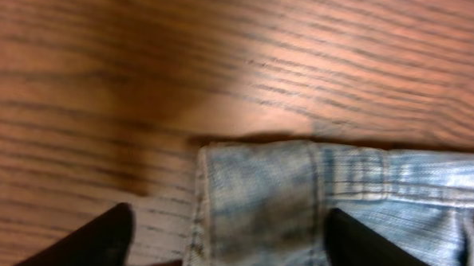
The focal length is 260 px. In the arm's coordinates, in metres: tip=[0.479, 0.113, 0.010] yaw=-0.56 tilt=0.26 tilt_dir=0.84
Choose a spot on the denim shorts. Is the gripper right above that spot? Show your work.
Denim shorts: at (271, 185)
Spot straight below the gripper: (228, 217)
Error right in the image ≈ 0.017 m
Error up in the image ≈ 0.011 m
Image right, in the arm's axes = (cos(yaw), sin(yaw)) = (cos(-0.56), sin(-0.56)) = (0.847, -0.531)
Image up, in the arm's axes = (-sin(yaw), cos(yaw)) = (0.531, 0.847)
Move = error right × image right + error up × image up = 0.017 × (0.847, -0.531) + 0.011 × (0.531, 0.847) = (0.020, 0.000) m
New position = tip + move = (0.479, 0.113) + (0.020, 0.000) = (0.499, 0.113) m
Length of the move = √(0.020² + 0.000²) = 0.02000 m
Lined up (within 0.02 m)? 0.02000 ≥ 0.02, so no
